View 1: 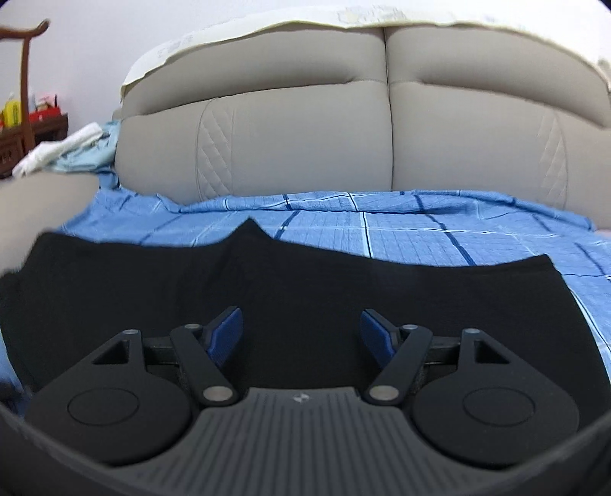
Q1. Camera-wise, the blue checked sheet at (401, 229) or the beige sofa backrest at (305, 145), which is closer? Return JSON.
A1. {"result": "blue checked sheet"}

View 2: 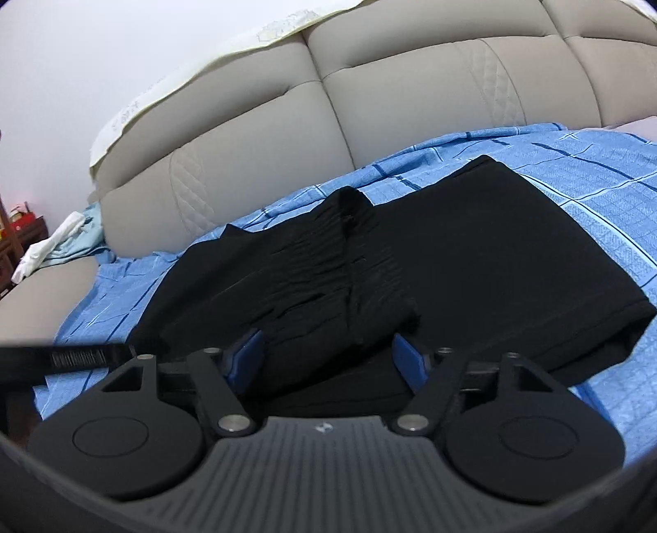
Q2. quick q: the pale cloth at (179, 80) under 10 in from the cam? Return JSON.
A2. {"result": false}

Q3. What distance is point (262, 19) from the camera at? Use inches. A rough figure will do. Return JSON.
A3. {"result_in": 24}

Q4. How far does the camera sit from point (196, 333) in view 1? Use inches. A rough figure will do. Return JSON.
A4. {"result_in": 4}

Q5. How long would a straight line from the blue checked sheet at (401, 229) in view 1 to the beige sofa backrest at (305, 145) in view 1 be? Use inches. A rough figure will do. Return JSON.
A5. {"result_in": 10}

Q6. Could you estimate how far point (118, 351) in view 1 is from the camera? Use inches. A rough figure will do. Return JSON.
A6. {"result_in": 3}

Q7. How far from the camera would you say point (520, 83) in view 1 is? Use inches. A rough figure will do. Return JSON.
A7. {"result_in": 15}

